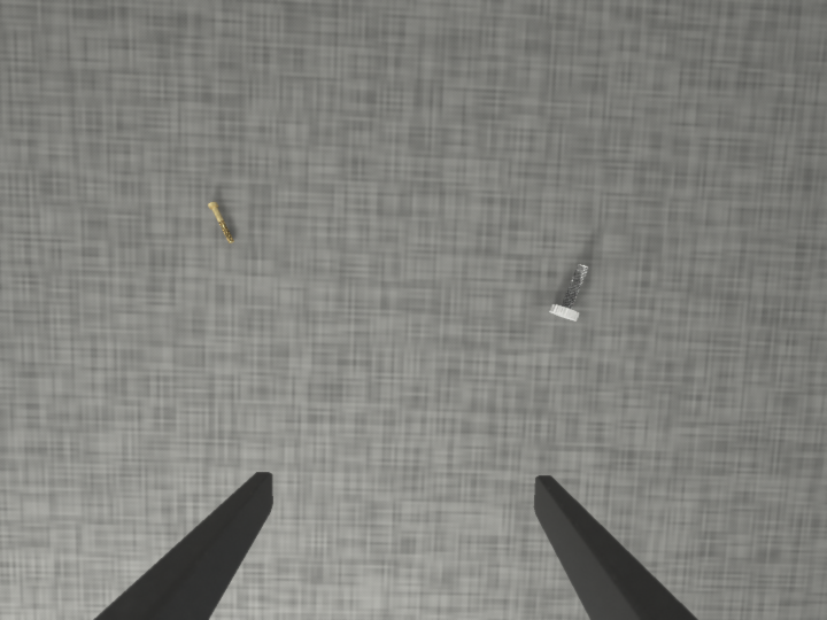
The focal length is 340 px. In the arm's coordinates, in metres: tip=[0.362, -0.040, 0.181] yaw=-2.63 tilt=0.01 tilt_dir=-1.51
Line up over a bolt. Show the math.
Bolt: pixel (571, 295)
Going straight down, the gripper lands at: (405, 386)
Offset right in the image ≈ 0.116 m
Offset up in the image ≈ 0.070 m
Image right, in the arm's axes = (cos(yaw), sin(yaw)) = (cos(-2.63), sin(-2.63)) = (-0.872, -0.490)
Image up, in the arm's axes = (-sin(yaw), cos(yaw)) = (0.490, -0.872)
Move = offset right * image right + offset up * image up = 0.116 * (-0.872, -0.490) + 0.070 * (0.490, -0.872) = (-0.067, -0.118) m
New position = tip + move = (0.362, -0.040) + (-0.067, -0.118) = (0.295, -0.158) m
Length of the move = sqrt((-0.067)^2 + (-0.118)^2) = 0.136 m
Lined up to begin with (within 0.02 m)? 0.136 >= 0.02, so no
